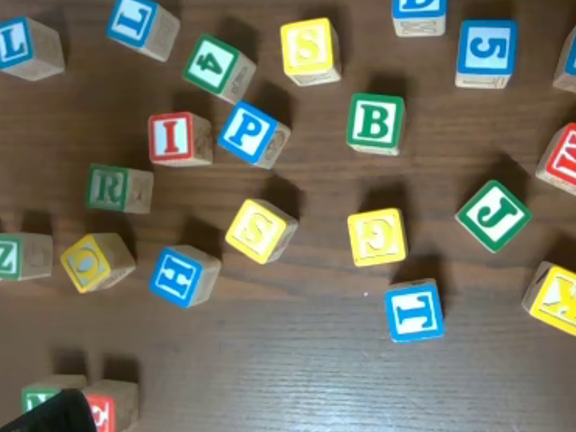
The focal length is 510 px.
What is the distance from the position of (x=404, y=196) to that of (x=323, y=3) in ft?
0.44

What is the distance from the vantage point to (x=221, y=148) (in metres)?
0.35

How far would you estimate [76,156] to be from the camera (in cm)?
38.2

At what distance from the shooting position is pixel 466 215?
10.75 inches

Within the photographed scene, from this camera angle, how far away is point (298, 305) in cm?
33.2

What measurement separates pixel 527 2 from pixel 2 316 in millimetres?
428

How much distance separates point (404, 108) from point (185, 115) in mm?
136

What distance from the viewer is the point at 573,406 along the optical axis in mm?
282

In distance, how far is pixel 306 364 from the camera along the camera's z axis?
33.1 centimetres

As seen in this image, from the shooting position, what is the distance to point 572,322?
0.26 metres

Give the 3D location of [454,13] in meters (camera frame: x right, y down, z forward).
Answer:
(0.103, -0.124, 0.305)

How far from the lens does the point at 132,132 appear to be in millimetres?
368

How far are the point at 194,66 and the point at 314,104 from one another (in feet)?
0.26

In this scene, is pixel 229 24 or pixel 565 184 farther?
pixel 229 24

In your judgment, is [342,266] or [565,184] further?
[342,266]

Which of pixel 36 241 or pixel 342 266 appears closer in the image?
pixel 342 266

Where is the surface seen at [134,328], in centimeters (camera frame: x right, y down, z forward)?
(-10.9, 8.1, 36.8)

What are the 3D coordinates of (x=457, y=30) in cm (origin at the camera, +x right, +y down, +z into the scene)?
(10.4, -11.4, 30.4)

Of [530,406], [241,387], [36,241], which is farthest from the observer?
[36,241]

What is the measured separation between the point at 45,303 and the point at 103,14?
21.5 centimetres

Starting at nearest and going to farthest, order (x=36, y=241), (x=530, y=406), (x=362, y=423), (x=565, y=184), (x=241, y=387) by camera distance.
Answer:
(x=565, y=184), (x=530, y=406), (x=362, y=423), (x=241, y=387), (x=36, y=241)

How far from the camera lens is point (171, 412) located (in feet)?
1.18

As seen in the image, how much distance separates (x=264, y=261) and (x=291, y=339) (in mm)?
62
